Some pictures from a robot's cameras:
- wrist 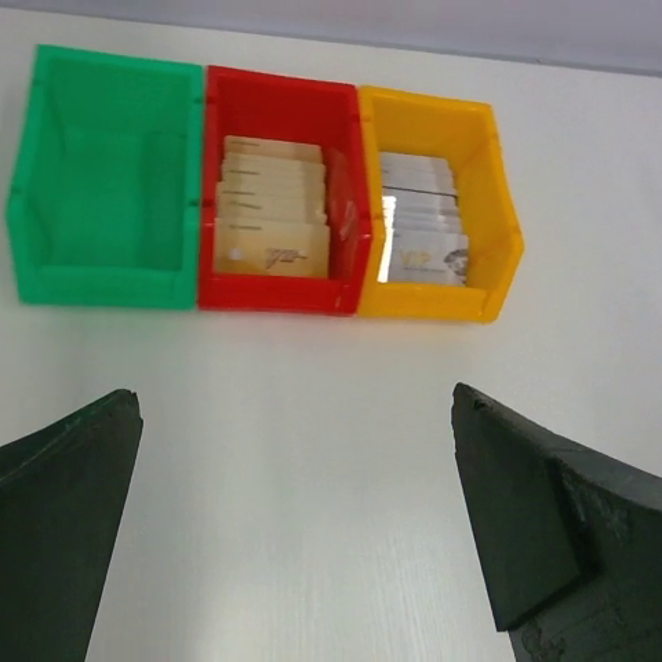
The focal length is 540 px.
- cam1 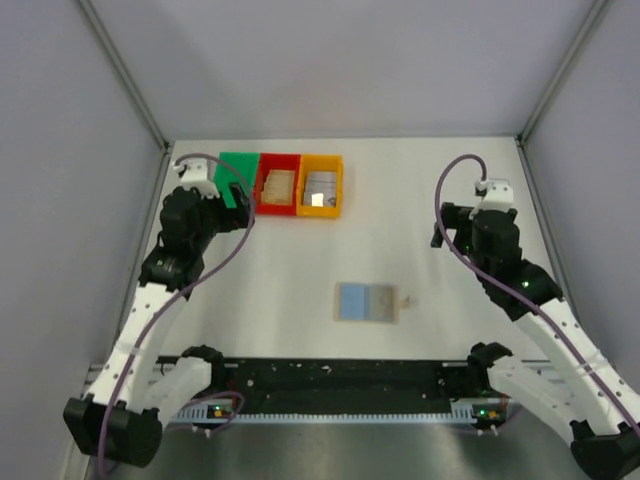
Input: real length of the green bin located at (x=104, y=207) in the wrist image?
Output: Roughly 18.5 cm at its longest.
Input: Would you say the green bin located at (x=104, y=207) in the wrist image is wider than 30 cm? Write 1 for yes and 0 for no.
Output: 0
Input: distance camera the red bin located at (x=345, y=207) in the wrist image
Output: The depth is 41.4 cm.
